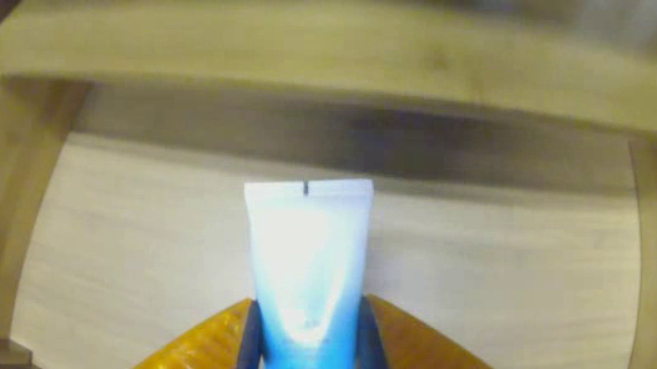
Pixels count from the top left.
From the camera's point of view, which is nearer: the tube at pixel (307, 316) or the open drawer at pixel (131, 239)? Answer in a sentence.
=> Measured from the camera, the closer of the tube at pixel (307, 316) and the open drawer at pixel (131, 239) is the tube.
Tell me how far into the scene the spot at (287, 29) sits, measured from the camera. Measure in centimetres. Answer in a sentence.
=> The spot at (287, 29) lies at roughly 18.1 cm from the camera.
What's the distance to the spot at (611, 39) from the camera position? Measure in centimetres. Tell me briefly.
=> The spot at (611, 39) is at a depth of 17.6 cm.
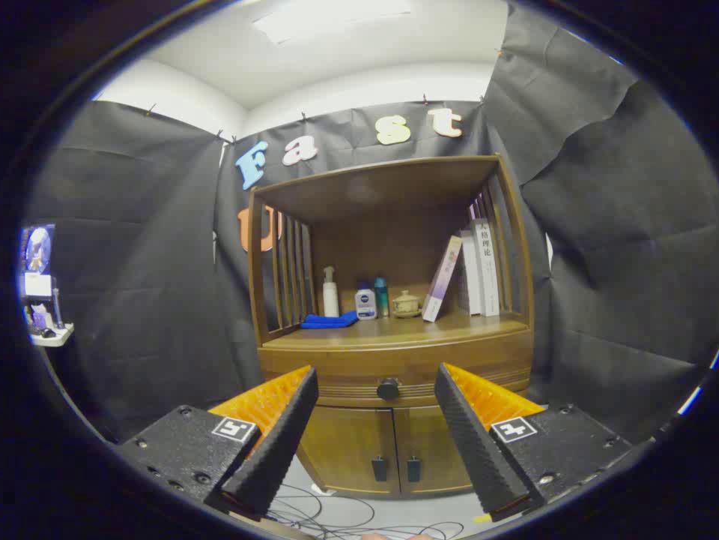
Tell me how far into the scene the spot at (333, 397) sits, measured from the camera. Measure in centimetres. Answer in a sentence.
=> The spot at (333, 397) lies at roughly 42.3 cm from the camera.
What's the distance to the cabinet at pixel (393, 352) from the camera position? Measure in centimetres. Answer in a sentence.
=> The cabinet at pixel (393, 352) is at a depth of 40.9 cm.
